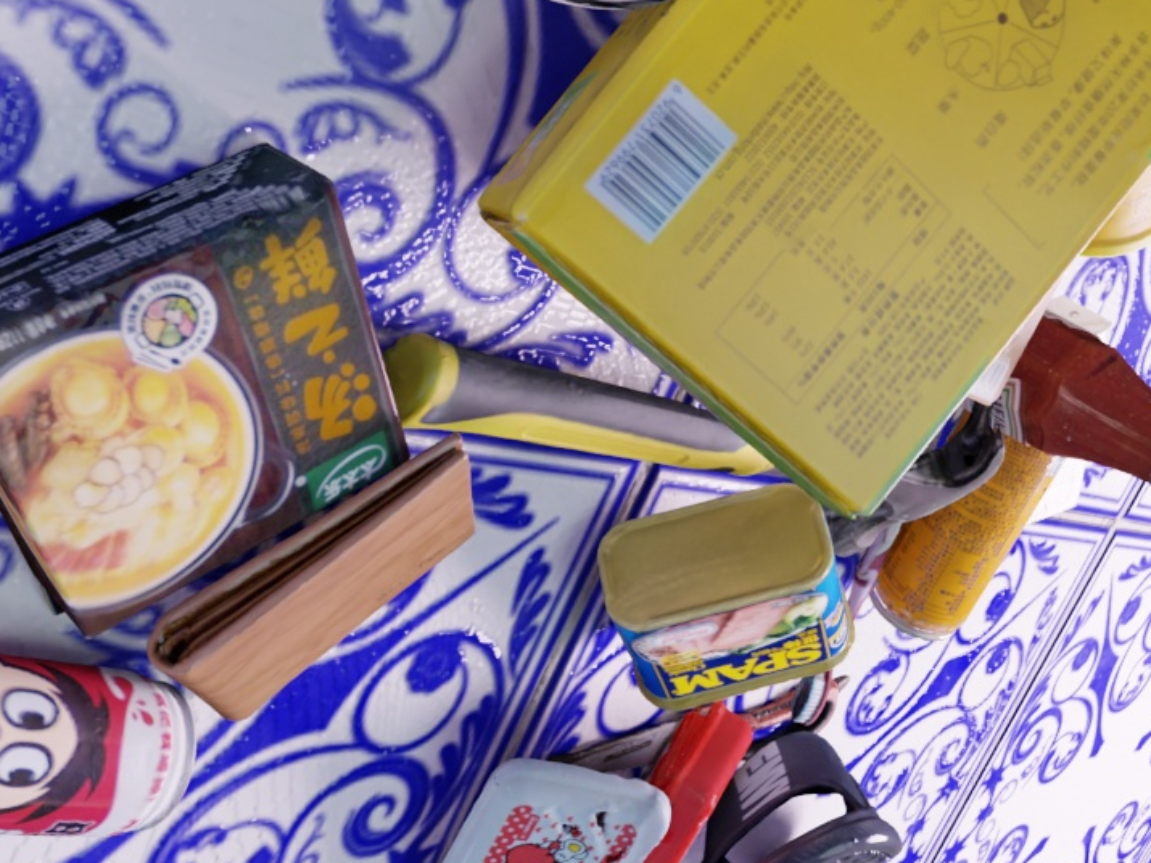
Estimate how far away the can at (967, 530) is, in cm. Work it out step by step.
Opposite edges: (1015, 440), (898, 630)
True size ≈ 11.7 cm
Apparent size = √((1015 - 898)² + (630 - 440)²) = 223 px
Focal length ≈ 1480 px
Distance from the camera = focal length × true size / apparent size = 1480 × 11.7 / 223 = 77.7 cm
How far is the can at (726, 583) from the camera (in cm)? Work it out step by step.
Opposite edges: (613, 623), (838, 563)
True size ≈ 10.1 cm
Apparent size = √((838 - 613)² + (623 - 563)²) = 233 px
Distance from the camera = focal length × true size / apparent size = 1480 × 10.1 / 233 = 64.2 cm
